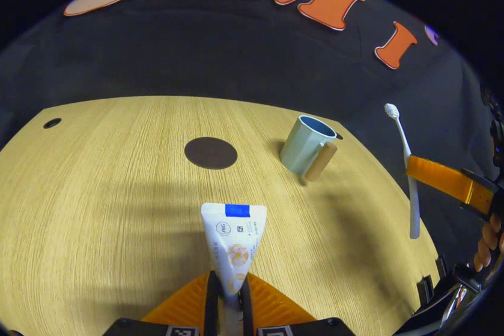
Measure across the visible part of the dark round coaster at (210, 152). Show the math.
Actual size ~ 10.9 cm
Edge pixels: (184, 148), (236, 158)
Size in pixels = sqrt((236 - 184)**2 + (158 - 148)**2) = 53 px
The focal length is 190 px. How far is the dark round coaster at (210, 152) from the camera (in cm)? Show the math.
Depth = focal length * actual size / size in pixels = 190 * 10.9 / 53 = 39.1 cm
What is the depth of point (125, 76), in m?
0.387
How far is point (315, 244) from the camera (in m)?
0.283
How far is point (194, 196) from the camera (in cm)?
30.1
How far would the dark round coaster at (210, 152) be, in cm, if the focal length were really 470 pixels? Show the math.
Depth = focal length * actual size / size in pixels = 470 * 10.9 / 53 = 96.7 cm
